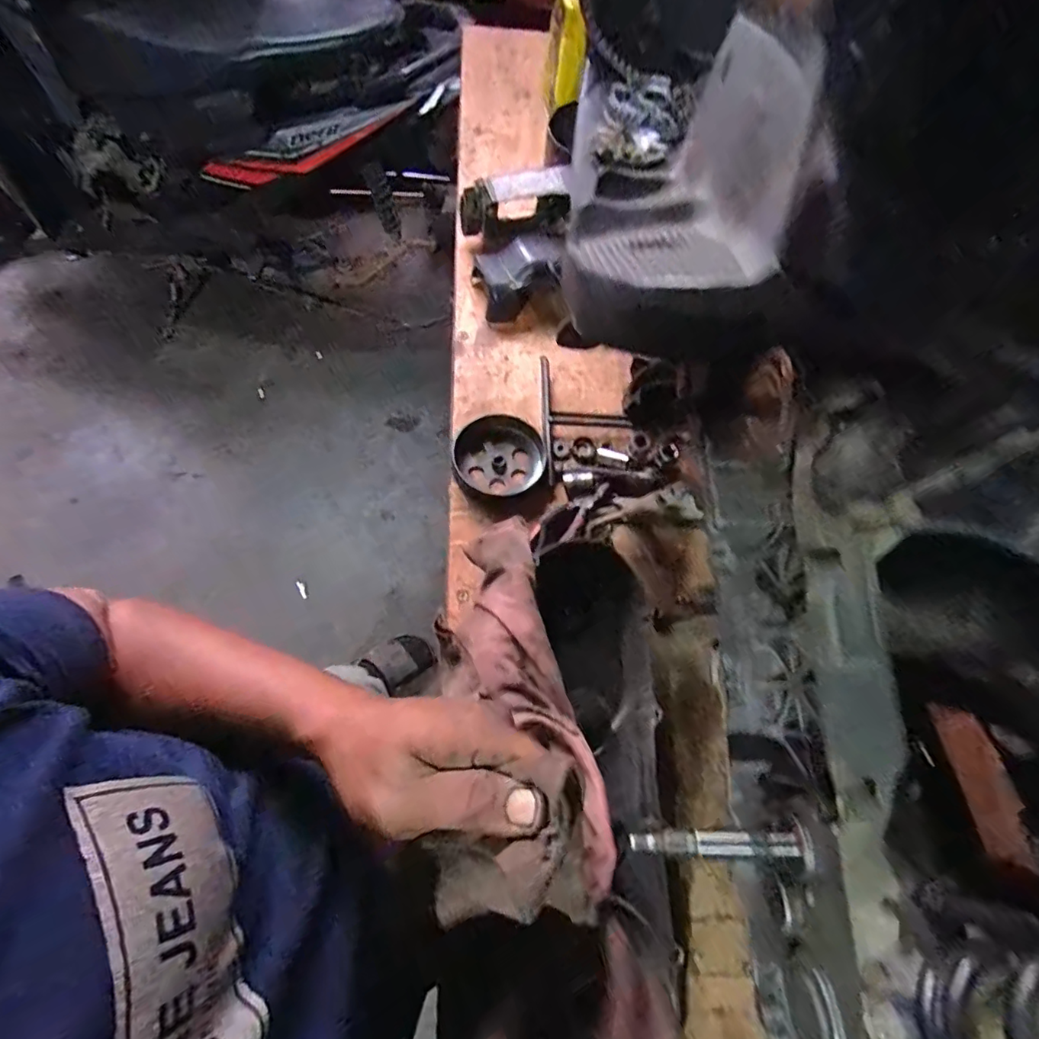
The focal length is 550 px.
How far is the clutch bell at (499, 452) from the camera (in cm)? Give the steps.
Opposite edges: (451, 457), (547, 457)
Real span: about 12.0 cm
Apparent span = 547 - 451 = 96 px
Distance = focal length * real span / apparent span = 550 * 12.0 / 96 = 68.8 cm
